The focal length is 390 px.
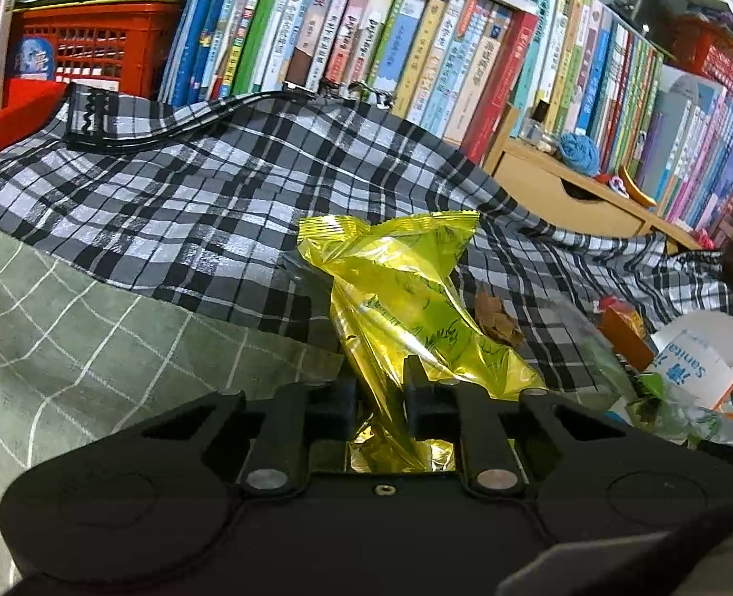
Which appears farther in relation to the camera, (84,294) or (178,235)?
(178,235)

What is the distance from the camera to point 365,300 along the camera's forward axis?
0.543 ft

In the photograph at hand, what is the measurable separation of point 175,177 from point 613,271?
489mm

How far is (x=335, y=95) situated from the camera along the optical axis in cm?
36.8

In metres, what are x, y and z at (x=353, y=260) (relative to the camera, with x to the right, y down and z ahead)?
(-0.006, -0.017, 0.181)

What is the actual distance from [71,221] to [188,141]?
151mm

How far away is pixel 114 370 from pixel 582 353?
0.297 metres

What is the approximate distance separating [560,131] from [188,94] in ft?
1.406

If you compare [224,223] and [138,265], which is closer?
[138,265]

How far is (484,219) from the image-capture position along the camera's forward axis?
39.8 cm

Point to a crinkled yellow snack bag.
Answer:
[408, 306]

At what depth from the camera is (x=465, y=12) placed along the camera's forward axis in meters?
0.317

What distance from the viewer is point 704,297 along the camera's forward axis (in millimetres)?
415

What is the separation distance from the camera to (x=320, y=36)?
33.1cm

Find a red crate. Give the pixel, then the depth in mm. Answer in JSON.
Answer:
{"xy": [87, 48], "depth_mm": 270}

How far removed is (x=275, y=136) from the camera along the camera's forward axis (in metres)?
0.347

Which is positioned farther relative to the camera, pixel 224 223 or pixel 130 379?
pixel 224 223

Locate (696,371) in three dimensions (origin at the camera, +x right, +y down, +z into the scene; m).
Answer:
(0.226, 0.056, 0.199)

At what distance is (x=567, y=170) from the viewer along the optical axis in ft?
1.306
